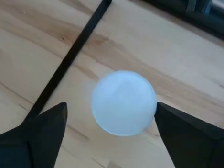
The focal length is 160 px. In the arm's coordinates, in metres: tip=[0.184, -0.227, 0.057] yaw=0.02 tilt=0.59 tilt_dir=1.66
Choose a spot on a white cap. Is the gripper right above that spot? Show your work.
White cap: at (123, 102)
Going straight down, the gripper lands at: (112, 109)
Error right in the picture ≈ 0.008 m
Error up in the picture ≈ 0.005 m
Picture right, in the arm's axes = (cos(yaw), sin(yaw)) = (cos(0.02), sin(0.02)) = (1.000, 0.020)
Picture up, in the arm's axes = (-sin(yaw), cos(yaw)) = (-0.020, 1.000)
Move = error right × picture right + error up × picture up = 0.008 × (1.000, 0.020) + 0.005 × (-0.020, 1.000) = (0.008, 0.005) m
Target = tip + move = (0.184, -0.227) + (0.008, 0.005) = (0.192, -0.222) m
Length of the move = √(0.008² + 0.005²) = 0.009 m
Lined up (within 0.02 m)? 0.009 < 0.02, so yes
